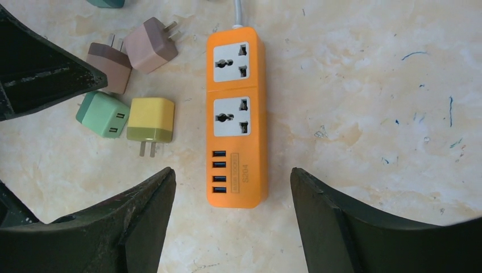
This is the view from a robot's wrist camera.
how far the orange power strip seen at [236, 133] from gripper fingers about 6.8 centimetres
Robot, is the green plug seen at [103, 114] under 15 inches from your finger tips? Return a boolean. true
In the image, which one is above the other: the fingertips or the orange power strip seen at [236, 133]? the orange power strip seen at [236, 133]
